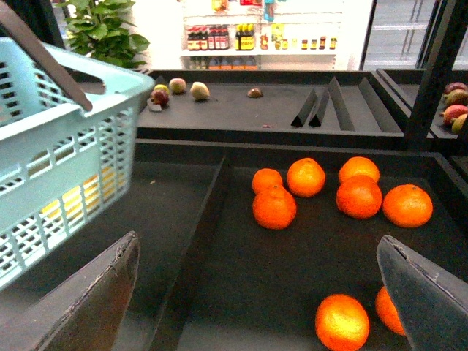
how far do I still have to push forward to be even with the basket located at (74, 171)
Round it.
Answer:
about 0.21 meters
Tell me the sideways distance I'd have to cover to line up with the basket. Round it.
Answer:
left by 0.19 meters
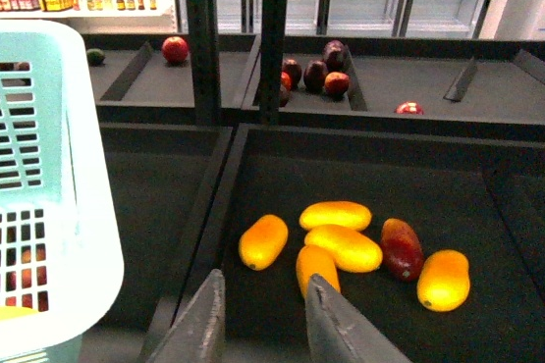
how far do I still have to push forward to be even with the basket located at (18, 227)
Round it.
Answer:
about 0.26 meters
Tell me the sideways distance I'd have to cover to line up with the basket. Round it.
Answer:
left by 0.23 meters
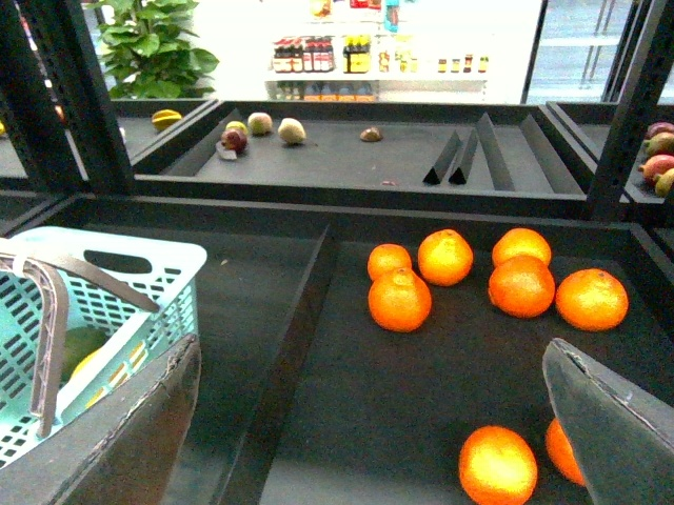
how far do I still have to push forward to be even with the basket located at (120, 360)
Round it.
Answer:
about 0.24 meters
Tell me the sideways distance I'd have to cover to line up with the basket. Round it.
Answer:
left by 0.23 meters
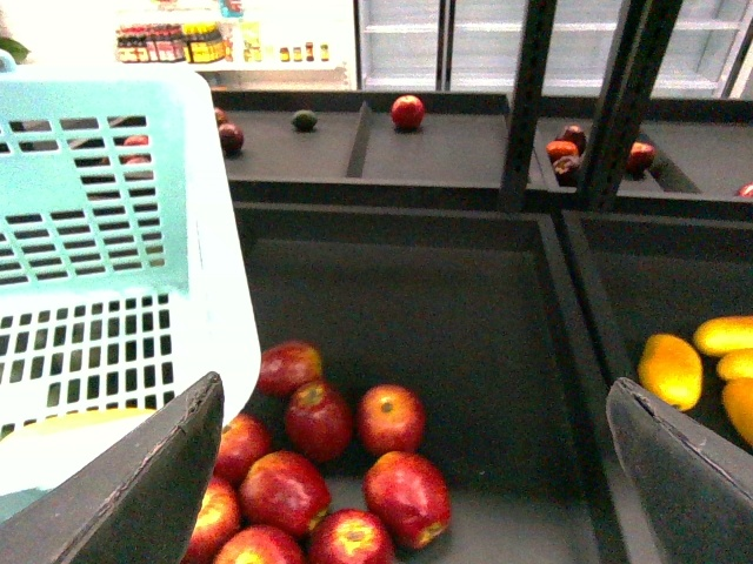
how far do I still have to push forward to be even with the basket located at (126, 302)
Round it.
Answer:
about 0.27 meters
Tell me the sideways distance I'd have to cover to line up with the basket. Round it.
Answer:
left by 0.23 meters
